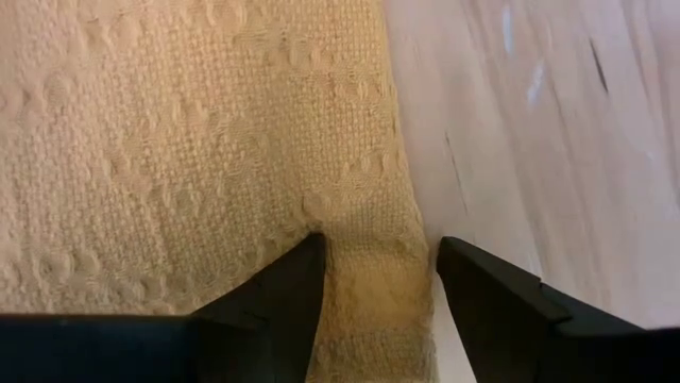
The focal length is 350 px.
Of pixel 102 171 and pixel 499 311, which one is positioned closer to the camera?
pixel 499 311

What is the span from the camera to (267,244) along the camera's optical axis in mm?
107

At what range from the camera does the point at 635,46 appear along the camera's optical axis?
101 millimetres

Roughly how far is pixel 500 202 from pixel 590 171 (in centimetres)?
2.8

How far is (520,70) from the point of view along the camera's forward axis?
103 mm

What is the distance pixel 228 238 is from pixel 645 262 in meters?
0.128

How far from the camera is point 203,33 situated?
0.100 m

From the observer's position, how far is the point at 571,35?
10.2 cm

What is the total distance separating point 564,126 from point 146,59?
127 millimetres

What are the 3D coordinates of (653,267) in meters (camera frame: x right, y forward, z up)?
(0.095, 0.104, -0.022)

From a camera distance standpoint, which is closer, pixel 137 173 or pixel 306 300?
pixel 306 300

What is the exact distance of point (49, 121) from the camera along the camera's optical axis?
0.333ft

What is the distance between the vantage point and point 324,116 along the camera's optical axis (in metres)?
0.104

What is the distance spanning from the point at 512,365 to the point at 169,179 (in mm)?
100

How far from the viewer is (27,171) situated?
10.2 cm

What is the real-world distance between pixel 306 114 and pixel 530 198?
7.3cm

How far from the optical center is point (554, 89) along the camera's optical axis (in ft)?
0.337

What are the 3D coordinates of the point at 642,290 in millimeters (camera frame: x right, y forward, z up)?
(92, 104, -29)

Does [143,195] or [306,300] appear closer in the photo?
[306,300]

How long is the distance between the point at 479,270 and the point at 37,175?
12.8 centimetres

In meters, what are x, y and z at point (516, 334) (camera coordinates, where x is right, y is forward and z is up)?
(0.034, 0.066, -0.027)
